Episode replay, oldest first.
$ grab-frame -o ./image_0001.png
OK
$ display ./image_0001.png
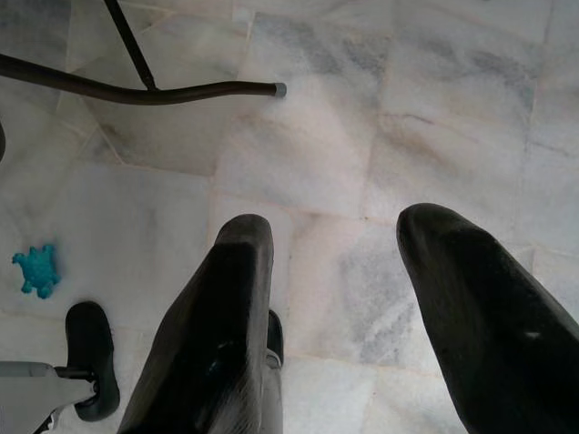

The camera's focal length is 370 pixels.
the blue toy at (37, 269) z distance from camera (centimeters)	63.8
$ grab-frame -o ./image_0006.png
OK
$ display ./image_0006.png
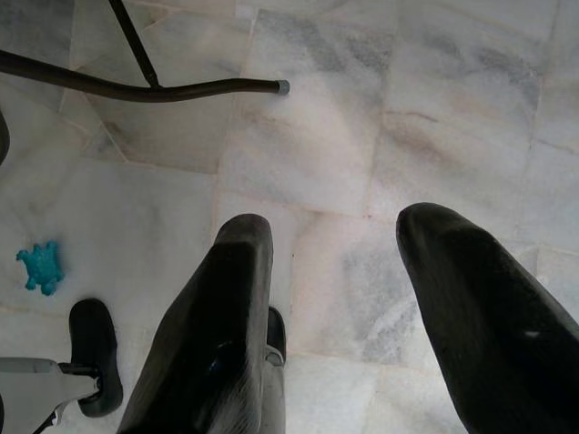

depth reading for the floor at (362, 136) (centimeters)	68.1
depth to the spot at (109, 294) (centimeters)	65.5
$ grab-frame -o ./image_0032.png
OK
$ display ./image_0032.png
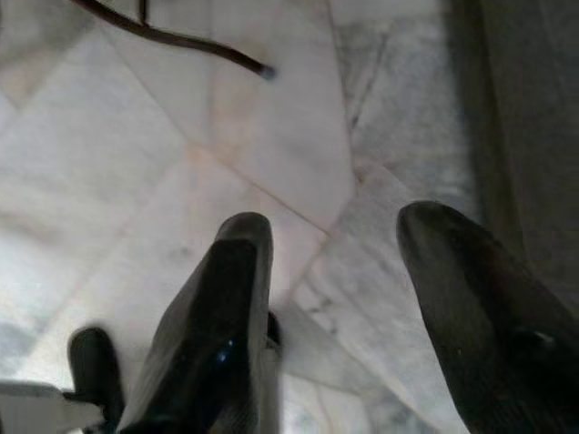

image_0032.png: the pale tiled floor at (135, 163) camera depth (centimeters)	70.8
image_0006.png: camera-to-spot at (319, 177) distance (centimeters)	67.3
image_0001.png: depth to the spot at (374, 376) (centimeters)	64.3
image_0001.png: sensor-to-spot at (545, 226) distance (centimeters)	67.5
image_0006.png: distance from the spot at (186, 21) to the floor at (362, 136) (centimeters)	40.0
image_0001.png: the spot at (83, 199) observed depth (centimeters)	66.8
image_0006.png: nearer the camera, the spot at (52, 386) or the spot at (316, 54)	spot at (52, 386)
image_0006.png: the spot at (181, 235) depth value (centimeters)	66.4
